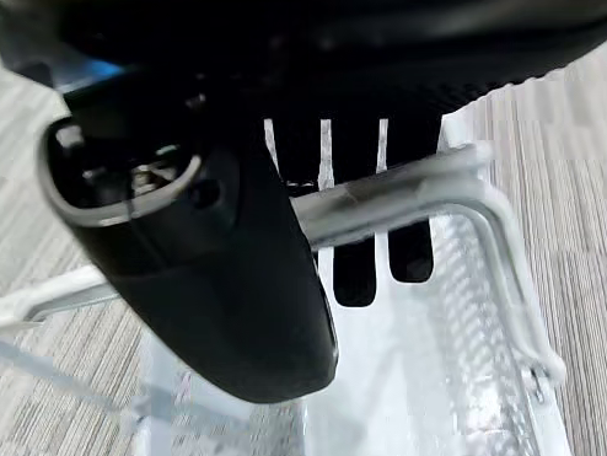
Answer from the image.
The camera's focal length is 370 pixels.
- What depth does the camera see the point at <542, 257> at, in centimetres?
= 60.1
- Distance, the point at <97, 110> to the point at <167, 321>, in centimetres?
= 4.0
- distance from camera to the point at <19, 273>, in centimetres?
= 73.0
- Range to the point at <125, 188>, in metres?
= 0.065
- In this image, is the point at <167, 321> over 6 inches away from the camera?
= No
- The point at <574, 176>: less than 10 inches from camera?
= No
